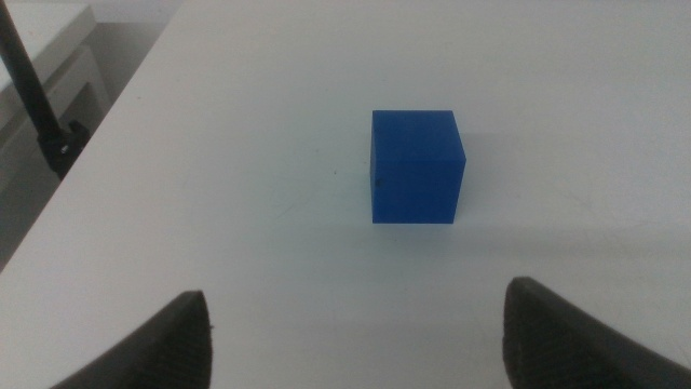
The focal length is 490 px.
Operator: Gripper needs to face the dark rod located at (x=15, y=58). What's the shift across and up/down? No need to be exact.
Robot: left: 28 cm; up: 3 cm
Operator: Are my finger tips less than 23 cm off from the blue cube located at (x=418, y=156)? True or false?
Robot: true
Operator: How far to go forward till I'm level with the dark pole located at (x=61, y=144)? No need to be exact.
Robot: 34 cm
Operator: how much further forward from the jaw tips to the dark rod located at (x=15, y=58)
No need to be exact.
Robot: 32 cm
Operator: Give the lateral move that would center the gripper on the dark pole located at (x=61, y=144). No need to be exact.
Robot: left: 26 cm
